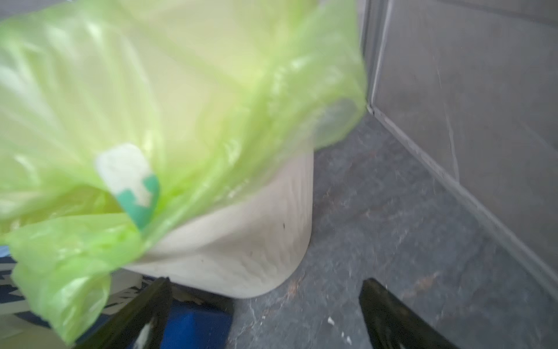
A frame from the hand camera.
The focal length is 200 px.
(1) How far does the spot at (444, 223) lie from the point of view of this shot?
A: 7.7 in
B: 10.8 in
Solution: B
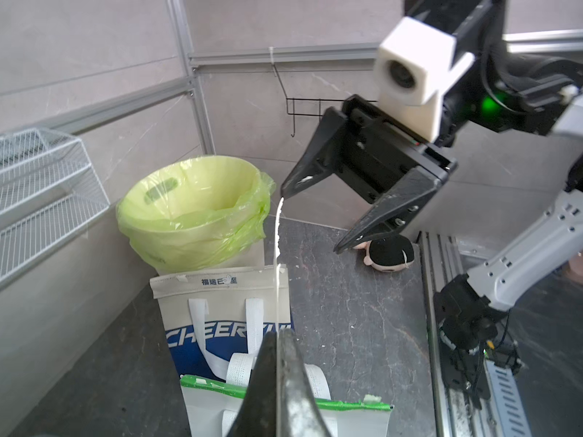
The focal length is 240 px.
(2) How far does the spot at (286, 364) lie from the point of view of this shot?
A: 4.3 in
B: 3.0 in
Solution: B
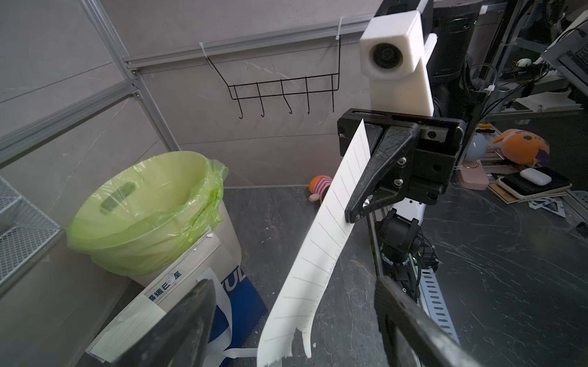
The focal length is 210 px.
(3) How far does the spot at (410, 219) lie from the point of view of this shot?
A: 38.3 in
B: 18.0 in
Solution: B
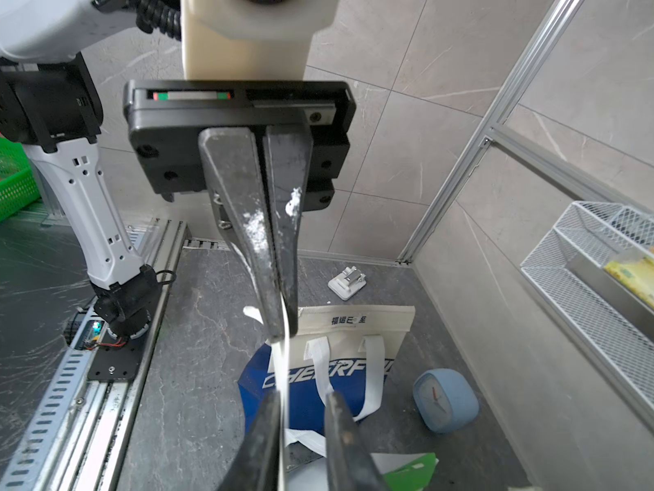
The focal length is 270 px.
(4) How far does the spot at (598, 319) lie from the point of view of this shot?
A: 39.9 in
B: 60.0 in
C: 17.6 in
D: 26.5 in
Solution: C
